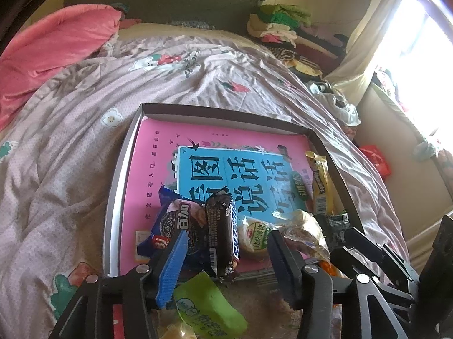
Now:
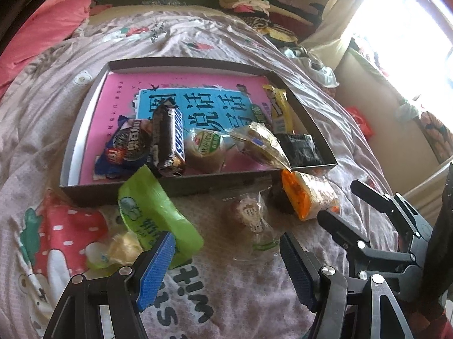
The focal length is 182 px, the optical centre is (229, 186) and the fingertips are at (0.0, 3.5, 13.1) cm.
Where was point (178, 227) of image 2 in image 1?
[229, 319]
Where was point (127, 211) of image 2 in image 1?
[184, 309]
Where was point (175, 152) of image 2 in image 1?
[234, 256]
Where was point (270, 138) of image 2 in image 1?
[318, 236]
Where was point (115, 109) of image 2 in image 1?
[153, 170]
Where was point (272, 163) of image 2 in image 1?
[315, 256]
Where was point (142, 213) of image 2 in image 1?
[200, 311]
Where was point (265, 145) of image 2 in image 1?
[314, 245]
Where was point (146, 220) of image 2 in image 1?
[202, 315]
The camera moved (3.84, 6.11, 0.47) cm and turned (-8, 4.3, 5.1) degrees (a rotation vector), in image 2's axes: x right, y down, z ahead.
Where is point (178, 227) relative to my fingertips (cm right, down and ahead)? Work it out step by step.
Same point in image 1: (229, 319)
Lens distortion: too large to triangulate
Estimated depth ≈ 13.0 cm
Right of the camera ≈ -3.8 cm
Down from the camera ≈ 3.1 cm
From the fingertips = (right, down, depth) - fingertips = (-3.8, 3.1, 13.0) - (0.0, 3.5, 13.1) = (-3.8, -0.4, -0.1) cm
Would closing now pinch that exact spot? maybe
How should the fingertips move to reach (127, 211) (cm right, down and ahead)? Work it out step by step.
Same point in image 1: (184, 309)
Lens distortion: too large to triangulate
Estimated depth ≈ 11.5 cm
Right of the camera ≈ -7.3 cm
Down from the camera ≈ 1.8 cm
From the fingertips = (right, down, depth) - fingertips = (-7.3, 1.8, 11.5) - (0.0, 3.5, 13.1) = (-7.3, -1.7, -1.6) cm
Would closing now pinch that exact spot? no
